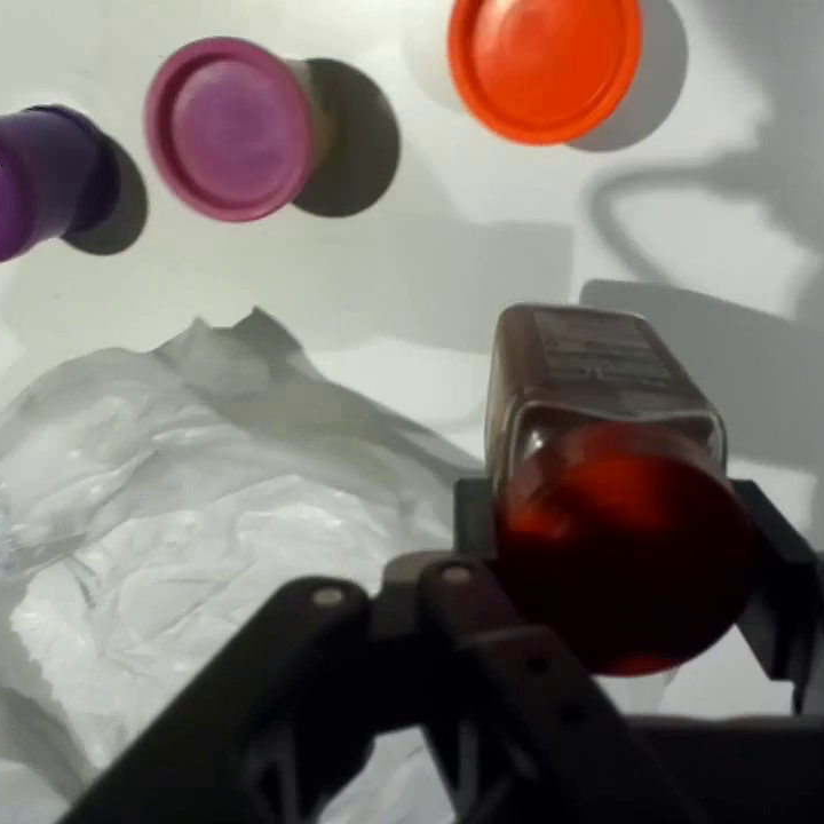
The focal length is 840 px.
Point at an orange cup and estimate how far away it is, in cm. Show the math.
Pixel: (545, 53)
Edges: (451, 72), (635, 72)
Apparent span = 635 - 451 = 184 px
Real span ≈ 4.8 cm
Depth = focal length · real span / apparent span = 840 · 4.8 / 184 = 21.9 cm
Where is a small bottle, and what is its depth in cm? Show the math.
Pixel: (626, 547)
Edges: (495, 497), (725, 475)
Apparent span = √((725 - 495)² + (497 - 475)²) = 231 px
Real span ≈ 3.8 cm
Depth = focal length · real span / apparent span = 840 · 3.8 / 231 = 13.8 cm
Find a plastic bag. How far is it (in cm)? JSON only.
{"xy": [189, 476], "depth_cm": 33.3}
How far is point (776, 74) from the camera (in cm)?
25.8
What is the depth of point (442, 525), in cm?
32.5
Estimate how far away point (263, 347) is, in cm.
32.4
